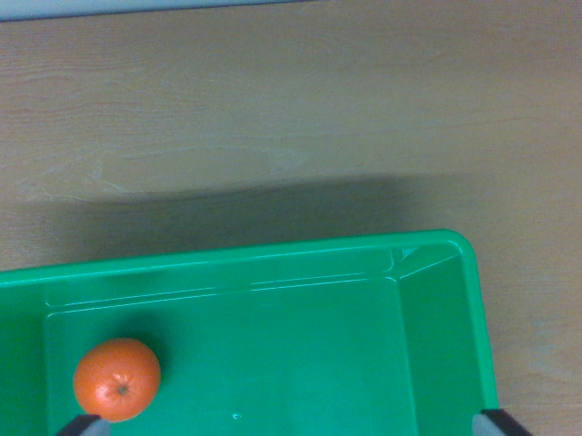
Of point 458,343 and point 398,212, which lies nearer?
point 458,343

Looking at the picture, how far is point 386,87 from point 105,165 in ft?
0.98

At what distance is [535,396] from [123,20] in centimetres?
56.4

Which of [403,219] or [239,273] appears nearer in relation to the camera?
[239,273]

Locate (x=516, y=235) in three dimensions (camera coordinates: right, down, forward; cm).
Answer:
(23.1, 1.2, 58.1)

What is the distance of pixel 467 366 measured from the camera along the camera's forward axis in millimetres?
445

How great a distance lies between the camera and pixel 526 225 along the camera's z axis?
583 millimetres

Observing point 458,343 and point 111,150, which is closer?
point 458,343

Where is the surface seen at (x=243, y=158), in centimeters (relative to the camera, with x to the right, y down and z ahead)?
(-5.3, -6.7, 56.7)

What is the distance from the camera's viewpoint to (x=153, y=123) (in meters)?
0.56

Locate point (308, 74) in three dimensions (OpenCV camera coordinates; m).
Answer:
(0.015, -0.158, 0.585)

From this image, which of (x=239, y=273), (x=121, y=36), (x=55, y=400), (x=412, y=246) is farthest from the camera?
(x=121, y=36)

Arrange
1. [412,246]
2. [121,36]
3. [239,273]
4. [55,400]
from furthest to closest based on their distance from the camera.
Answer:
1. [121,36]
2. [55,400]
3. [239,273]
4. [412,246]

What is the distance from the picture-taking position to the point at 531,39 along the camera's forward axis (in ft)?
2.01

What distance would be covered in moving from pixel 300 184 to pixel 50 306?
26.7 centimetres

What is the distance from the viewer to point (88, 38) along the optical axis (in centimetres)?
56.9

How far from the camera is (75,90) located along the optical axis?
56.1cm

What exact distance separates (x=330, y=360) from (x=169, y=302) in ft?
0.55

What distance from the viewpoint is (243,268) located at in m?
0.46

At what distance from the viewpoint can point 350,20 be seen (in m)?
0.60

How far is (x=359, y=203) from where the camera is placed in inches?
22.52

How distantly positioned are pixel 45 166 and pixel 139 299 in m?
0.16

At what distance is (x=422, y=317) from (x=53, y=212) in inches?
14.44
